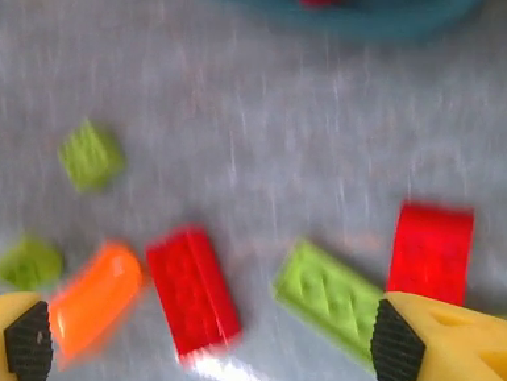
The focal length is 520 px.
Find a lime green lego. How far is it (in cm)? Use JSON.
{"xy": [319, 288], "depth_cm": 25.7}
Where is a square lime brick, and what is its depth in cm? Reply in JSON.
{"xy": [29, 265], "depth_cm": 33.0}
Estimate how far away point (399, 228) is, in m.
0.236
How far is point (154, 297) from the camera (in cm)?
31.1
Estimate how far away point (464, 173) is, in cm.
24.4
